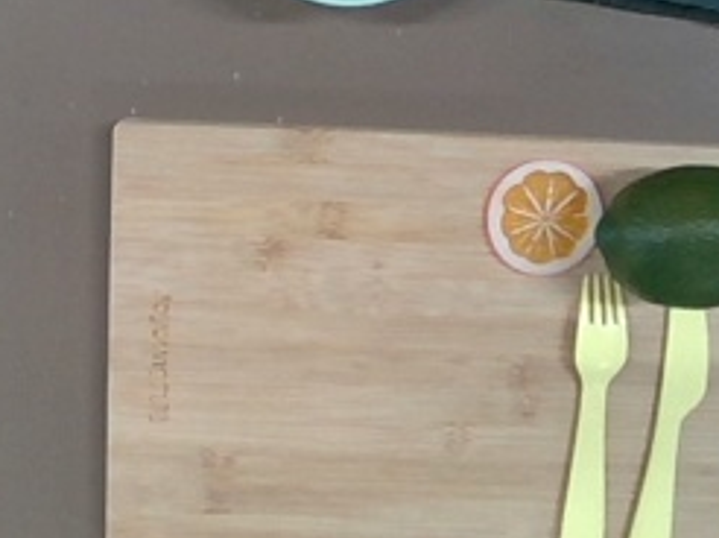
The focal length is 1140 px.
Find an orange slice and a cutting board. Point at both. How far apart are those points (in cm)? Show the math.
Orange slice: pixel (545, 206), depth ~ 55.6 cm
Cutting board: pixel (343, 390), depth ~ 57.9 cm
Offset in the image plane ~ 13.6 cm
Depth offset = 57.9 - 55.6 = 2.3 cm
Total distance = sqrt(offset in the image plane**2 + depth offset**2) = sqrt(13.6**2 + 2.3**2) = 13.8 cm
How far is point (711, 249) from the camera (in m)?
0.502
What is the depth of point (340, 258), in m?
0.567
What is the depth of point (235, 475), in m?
0.588
